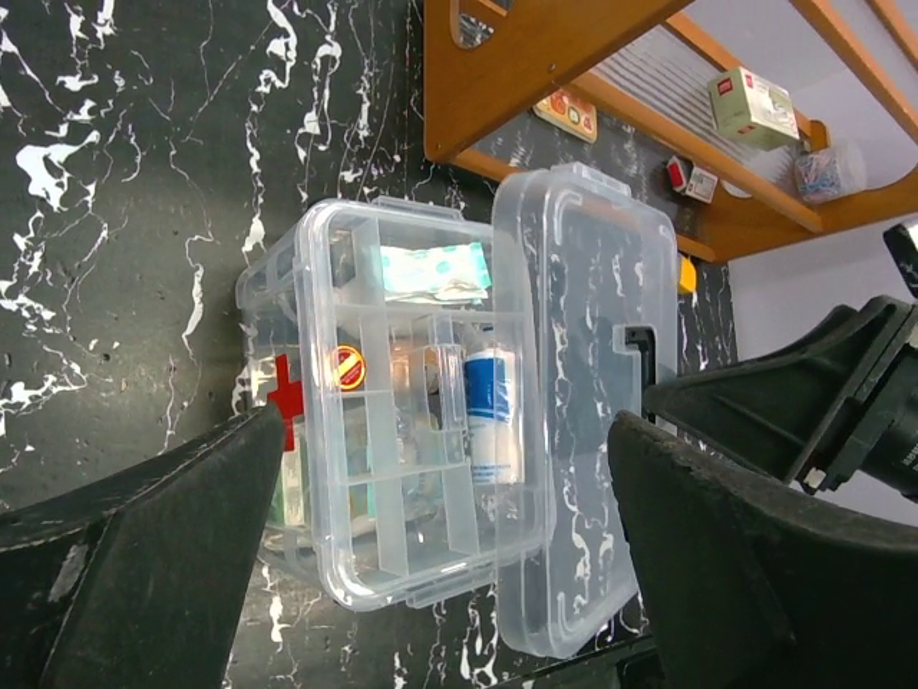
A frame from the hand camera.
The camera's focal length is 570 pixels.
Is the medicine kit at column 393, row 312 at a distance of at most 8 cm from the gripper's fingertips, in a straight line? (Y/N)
N.
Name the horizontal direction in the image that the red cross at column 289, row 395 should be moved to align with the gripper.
right
